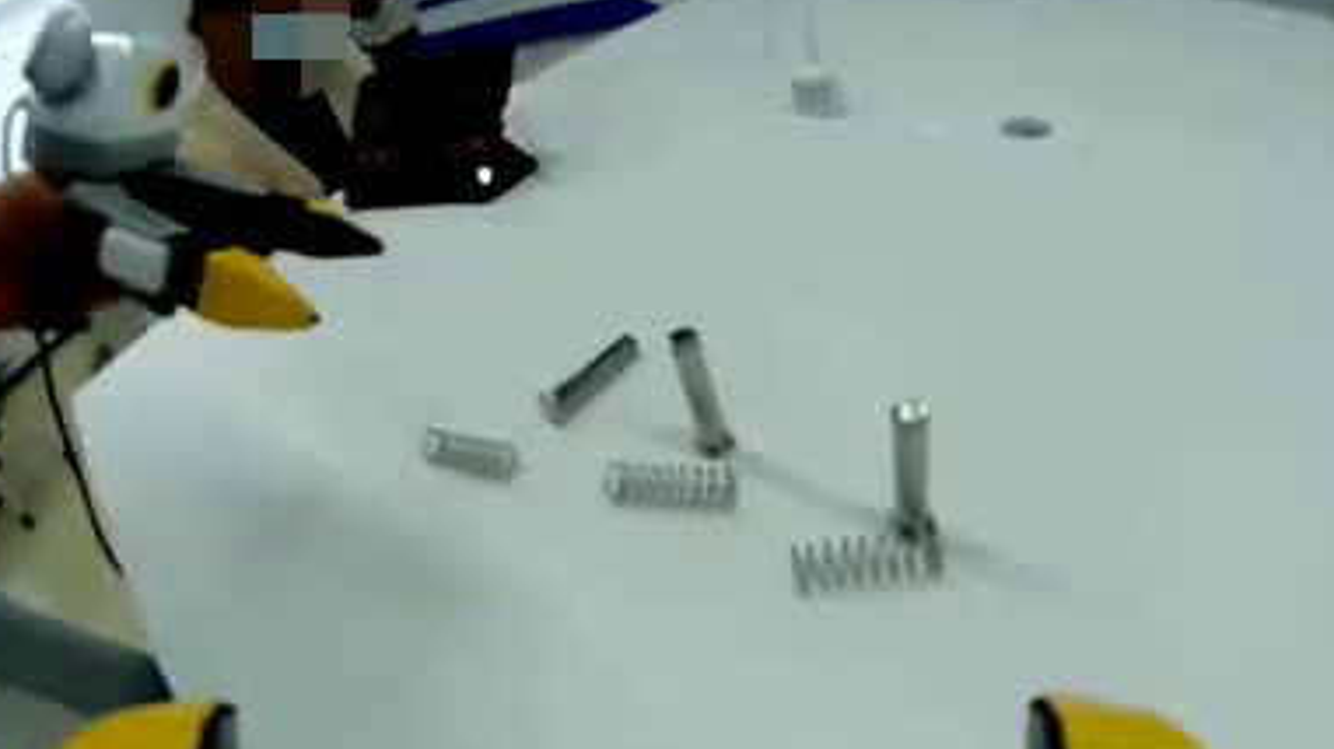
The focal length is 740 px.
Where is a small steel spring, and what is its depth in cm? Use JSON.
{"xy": [635, 481], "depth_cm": 29.1}
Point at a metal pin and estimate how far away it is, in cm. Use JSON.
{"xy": [712, 435], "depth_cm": 29.4}
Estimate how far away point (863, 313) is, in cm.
34.5
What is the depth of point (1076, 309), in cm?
30.0
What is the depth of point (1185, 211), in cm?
32.8
